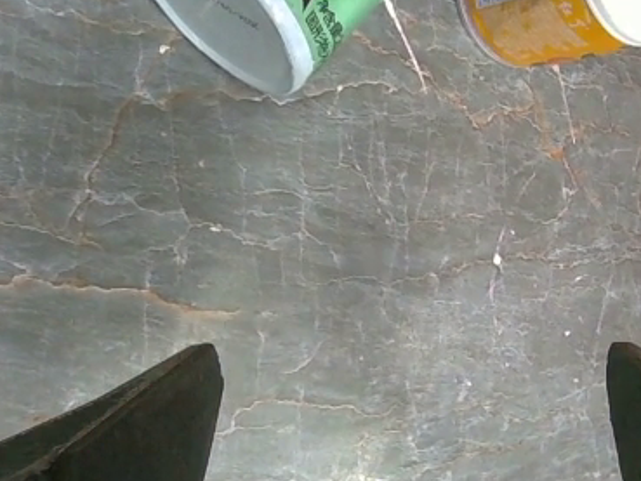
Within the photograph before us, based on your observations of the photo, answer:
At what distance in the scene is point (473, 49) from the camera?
282 mm

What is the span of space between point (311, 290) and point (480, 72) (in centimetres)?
11.9

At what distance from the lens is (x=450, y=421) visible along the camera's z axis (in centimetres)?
28.7

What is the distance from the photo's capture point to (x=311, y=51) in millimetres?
189

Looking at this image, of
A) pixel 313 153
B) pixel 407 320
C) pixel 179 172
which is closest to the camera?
pixel 179 172

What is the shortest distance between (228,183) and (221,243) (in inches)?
0.82

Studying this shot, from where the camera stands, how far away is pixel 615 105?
325 millimetres

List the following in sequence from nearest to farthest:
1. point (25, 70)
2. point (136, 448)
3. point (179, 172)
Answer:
1. point (136, 448)
2. point (25, 70)
3. point (179, 172)

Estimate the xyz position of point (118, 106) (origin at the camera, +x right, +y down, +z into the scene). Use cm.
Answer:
(-6.1, -4.1, 22.1)

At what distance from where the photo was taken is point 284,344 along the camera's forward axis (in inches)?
9.83

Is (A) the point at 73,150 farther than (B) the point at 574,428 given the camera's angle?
No

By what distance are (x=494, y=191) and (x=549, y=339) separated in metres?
0.080

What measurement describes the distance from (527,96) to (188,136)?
0.154 meters

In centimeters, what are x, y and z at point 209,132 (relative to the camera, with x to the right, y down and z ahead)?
(-3.6, -3.5, 23.4)

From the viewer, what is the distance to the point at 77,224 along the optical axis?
21.7cm

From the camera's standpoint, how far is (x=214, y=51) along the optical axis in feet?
0.742

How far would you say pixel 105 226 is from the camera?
221 millimetres

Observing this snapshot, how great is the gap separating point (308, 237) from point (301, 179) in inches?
0.82

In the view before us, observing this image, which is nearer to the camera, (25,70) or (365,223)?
(25,70)

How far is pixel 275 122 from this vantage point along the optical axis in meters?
0.244

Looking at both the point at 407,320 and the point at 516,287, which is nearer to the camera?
the point at 407,320

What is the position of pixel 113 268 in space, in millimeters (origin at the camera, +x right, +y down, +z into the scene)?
(-64, 9, 222)

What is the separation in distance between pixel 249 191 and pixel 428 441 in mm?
130
